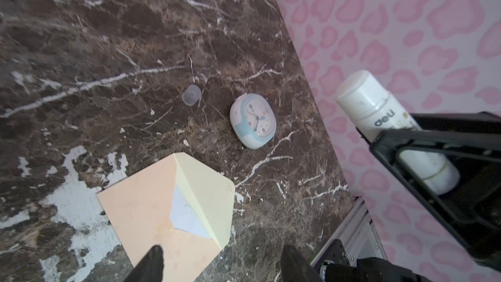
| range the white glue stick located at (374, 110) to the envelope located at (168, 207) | 256 mm |
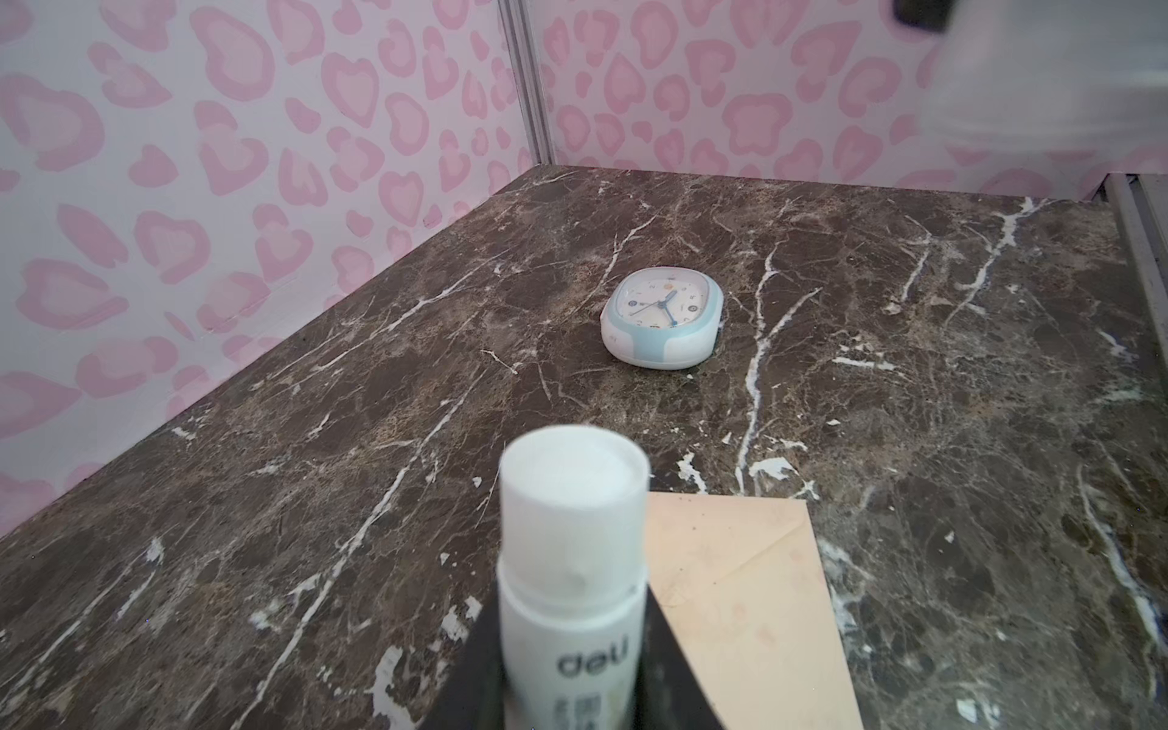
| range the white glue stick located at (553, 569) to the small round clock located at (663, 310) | 299 mm |
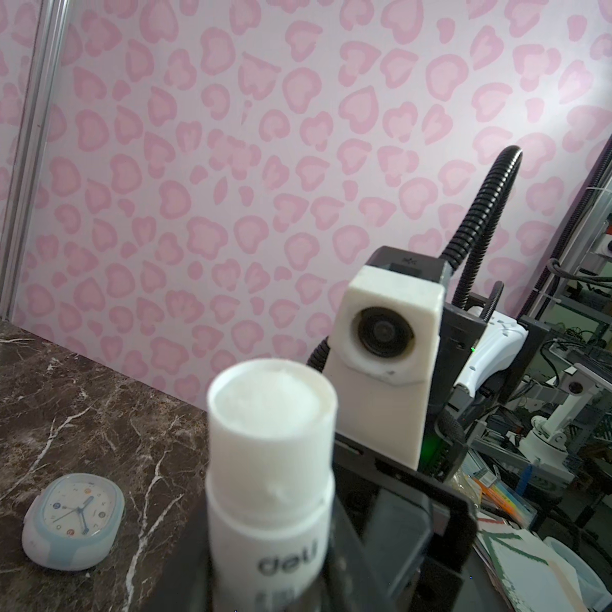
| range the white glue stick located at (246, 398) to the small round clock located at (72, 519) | 451 mm |
